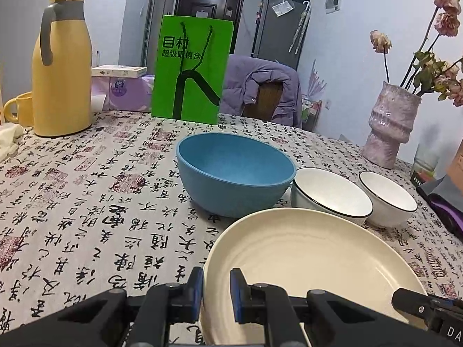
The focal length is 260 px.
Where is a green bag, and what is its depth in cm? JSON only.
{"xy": [194, 46], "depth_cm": 52.7}
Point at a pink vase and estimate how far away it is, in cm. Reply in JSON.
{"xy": [395, 109], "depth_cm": 53.7}
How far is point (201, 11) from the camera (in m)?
3.642
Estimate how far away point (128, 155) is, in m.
0.423
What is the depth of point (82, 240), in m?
0.249
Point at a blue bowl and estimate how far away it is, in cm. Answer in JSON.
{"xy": [258, 175], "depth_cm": 36.3}
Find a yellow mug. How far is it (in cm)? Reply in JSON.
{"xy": [24, 112], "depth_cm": 47.2}
